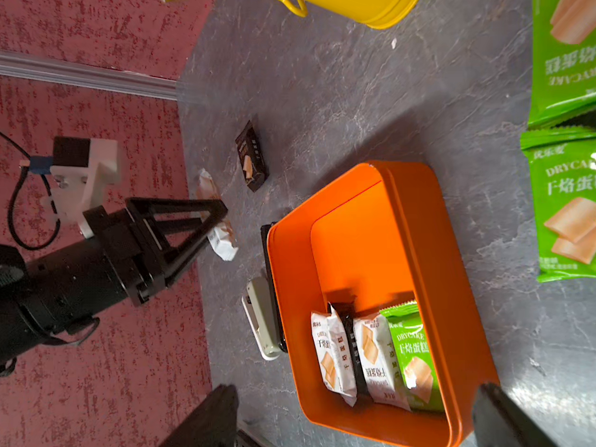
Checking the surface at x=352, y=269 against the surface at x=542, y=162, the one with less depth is the surface at x=542, y=162.
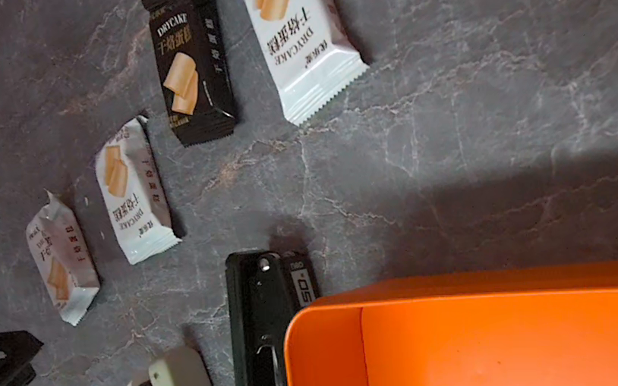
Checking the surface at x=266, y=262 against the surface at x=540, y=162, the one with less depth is the surface at x=540, y=162.
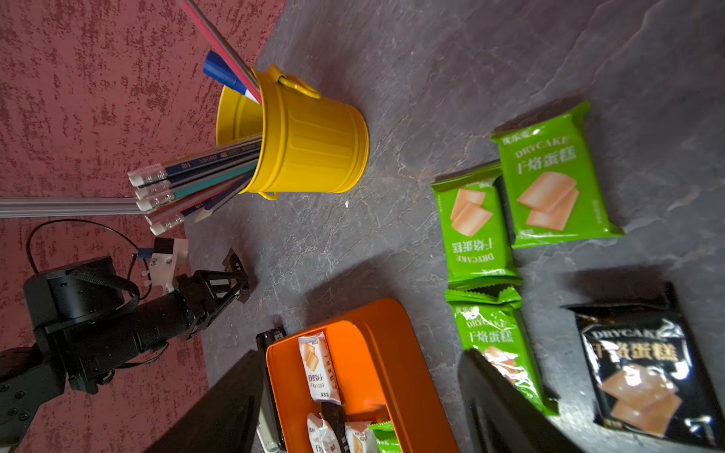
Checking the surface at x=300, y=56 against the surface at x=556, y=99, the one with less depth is the surface at x=556, y=99.
